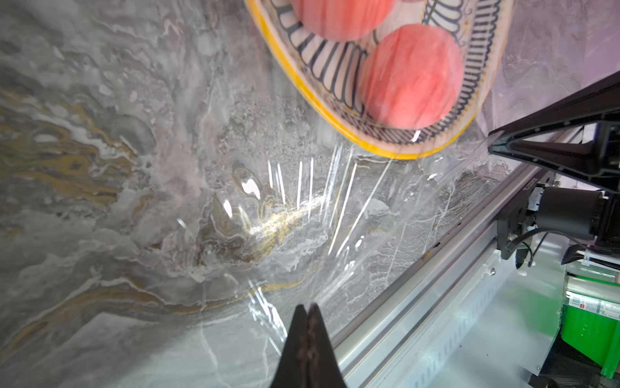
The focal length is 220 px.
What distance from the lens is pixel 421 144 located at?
0.13m

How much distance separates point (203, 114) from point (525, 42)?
37.3 cm

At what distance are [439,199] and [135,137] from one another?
0.23 metres

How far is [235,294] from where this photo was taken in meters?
0.12

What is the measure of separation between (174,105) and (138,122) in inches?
0.59

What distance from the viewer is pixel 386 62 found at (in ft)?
0.34

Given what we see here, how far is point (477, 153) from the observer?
23.5 cm

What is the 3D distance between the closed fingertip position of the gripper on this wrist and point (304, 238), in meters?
0.05

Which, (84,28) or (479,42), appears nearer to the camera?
(84,28)

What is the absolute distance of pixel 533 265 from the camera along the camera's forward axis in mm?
408

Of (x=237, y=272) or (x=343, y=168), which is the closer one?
(x=237, y=272)

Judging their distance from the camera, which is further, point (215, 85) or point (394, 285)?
point (394, 285)

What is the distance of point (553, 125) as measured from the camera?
0.15m

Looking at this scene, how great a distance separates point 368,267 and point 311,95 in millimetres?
132

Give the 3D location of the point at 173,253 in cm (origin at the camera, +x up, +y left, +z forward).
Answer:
(-2.7, 6.1, 9.9)

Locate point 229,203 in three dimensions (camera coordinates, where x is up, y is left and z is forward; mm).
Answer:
(-6, 39, 109)

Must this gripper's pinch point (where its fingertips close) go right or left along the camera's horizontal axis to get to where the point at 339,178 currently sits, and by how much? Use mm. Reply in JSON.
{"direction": "right", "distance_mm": 20}

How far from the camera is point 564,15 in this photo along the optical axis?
1.026 ft

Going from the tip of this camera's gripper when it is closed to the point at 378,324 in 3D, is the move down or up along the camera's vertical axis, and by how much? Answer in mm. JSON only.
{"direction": "down", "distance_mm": 58}

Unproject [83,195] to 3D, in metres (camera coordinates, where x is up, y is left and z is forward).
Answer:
(-0.002, 0.084, 0.081)

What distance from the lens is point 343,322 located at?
16.4 centimetres

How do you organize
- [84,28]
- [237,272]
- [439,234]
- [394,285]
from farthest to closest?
[439,234] > [394,285] > [237,272] > [84,28]

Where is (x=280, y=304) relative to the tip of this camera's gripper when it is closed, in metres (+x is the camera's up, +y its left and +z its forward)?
(-0.015, 0.017, 0.037)

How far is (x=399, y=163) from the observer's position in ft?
0.56

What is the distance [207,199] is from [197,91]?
4.5cm

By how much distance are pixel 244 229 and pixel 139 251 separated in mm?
44

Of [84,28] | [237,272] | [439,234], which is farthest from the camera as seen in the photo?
[439,234]
